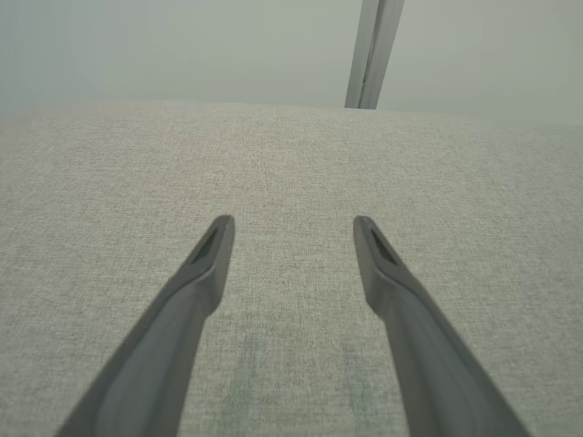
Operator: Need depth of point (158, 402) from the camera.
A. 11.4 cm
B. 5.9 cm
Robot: B. 5.9 cm
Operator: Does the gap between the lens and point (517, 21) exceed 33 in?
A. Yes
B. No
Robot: B. No
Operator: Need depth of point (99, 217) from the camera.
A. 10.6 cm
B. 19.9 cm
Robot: B. 19.9 cm
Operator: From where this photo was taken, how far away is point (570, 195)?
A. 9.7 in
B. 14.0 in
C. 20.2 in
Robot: A. 9.7 in
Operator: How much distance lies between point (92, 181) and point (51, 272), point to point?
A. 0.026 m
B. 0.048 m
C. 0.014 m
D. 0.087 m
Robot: D. 0.087 m
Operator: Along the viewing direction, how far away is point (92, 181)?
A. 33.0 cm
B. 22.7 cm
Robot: B. 22.7 cm
